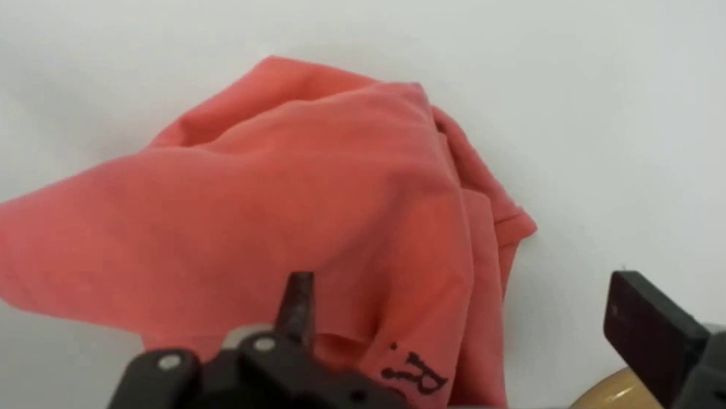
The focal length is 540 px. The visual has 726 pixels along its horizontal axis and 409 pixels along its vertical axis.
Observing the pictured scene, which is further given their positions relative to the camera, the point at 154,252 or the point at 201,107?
the point at 201,107

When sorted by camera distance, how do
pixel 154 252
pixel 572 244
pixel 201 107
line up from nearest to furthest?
1. pixel 154 252
2. pixel 201 107
3. pixel 572 244

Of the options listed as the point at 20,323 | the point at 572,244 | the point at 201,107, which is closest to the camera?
the point at 201,107

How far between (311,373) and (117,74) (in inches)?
6.77

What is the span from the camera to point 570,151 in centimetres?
27.0

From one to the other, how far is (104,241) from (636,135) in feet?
0.81

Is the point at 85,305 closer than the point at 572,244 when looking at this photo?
Yes

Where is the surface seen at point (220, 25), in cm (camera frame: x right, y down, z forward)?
(-5.7, -7.2, 22.0)

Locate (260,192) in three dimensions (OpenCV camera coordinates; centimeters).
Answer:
(-3.3, -0.4, 17.5)

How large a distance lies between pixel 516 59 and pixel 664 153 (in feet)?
0.32

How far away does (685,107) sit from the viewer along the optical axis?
0.896ft

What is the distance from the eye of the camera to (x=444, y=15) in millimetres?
235

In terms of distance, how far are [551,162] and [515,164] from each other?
1.9 cm

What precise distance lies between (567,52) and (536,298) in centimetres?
13.0

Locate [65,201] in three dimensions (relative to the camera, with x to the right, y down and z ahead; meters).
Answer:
(-0.099, -0.001, 0.180)

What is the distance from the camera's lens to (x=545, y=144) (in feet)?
0.87

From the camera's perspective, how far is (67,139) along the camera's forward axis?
225 millimetres

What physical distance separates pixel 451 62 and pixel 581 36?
6.1 centimetres

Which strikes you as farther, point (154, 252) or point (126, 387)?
point (154, 252)

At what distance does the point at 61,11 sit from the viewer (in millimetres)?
207

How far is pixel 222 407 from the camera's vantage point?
110 millimetres

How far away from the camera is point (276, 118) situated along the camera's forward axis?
184mm

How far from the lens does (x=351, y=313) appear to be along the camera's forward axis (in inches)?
7.51
